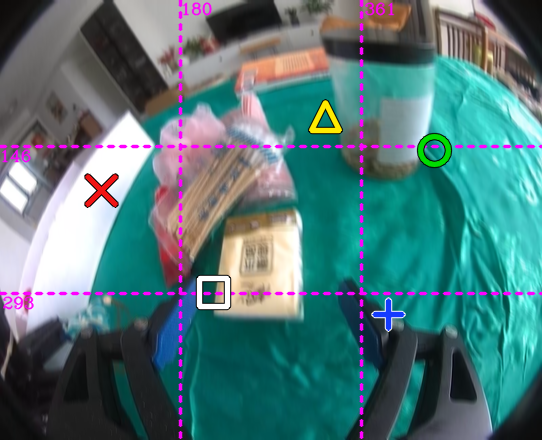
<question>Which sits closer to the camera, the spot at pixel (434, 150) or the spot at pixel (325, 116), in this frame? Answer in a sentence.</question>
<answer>It looks like the spot at pixel (434, 150) is nearer.</answer>
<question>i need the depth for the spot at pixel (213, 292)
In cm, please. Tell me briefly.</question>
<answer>Roughly 16 cm.</answer>
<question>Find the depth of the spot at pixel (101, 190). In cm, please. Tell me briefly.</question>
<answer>26 cm from the camera.</answer>
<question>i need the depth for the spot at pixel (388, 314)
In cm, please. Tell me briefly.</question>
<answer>Somewhere near 11 cm.</answer>
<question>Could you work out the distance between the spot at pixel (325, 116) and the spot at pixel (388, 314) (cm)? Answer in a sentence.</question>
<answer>The distance is about 23 cm.</answer>
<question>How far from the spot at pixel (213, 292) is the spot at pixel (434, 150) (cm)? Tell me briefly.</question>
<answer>Looks like 25 cm.</answer>
